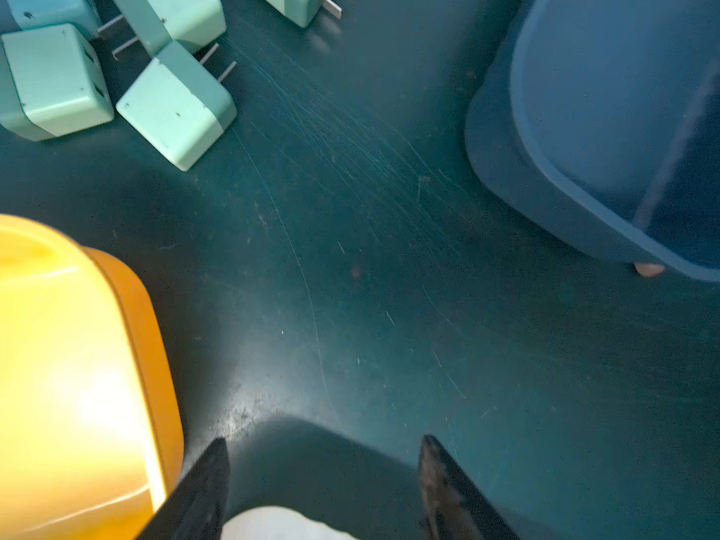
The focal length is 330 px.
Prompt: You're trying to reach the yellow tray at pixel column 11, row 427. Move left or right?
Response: Left

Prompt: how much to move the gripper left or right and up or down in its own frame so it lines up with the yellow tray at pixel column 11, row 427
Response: Left by 16.8 centimeters, down by 6.3 centimeters

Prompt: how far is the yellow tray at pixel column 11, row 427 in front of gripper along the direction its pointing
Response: Approx. 6.4 centimeters

